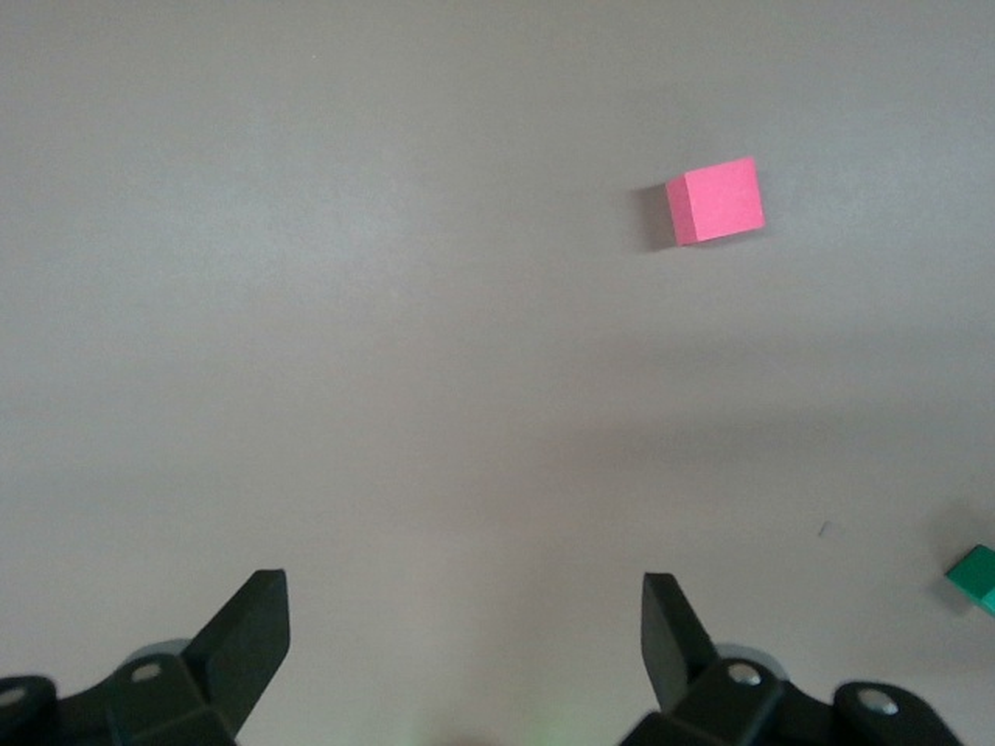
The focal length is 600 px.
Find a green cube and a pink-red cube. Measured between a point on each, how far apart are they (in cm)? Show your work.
Green cube: at (972, 574), depth ≈ 61.0 cm
Pink-red cube: at (712, 201), depth ≈ 50.9 cm
Difference in the image plane ≈ 46.2 cm
Depth difference = 61.0 - 50.9 = 10.1 cm
Total distance = sqrt(difference in the image plane^2 + depth difference^2) = sqrt(46.2^2 + 10.1^2) = 47.3 cm
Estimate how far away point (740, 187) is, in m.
0.51
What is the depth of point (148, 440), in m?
0.61
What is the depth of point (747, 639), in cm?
64.3
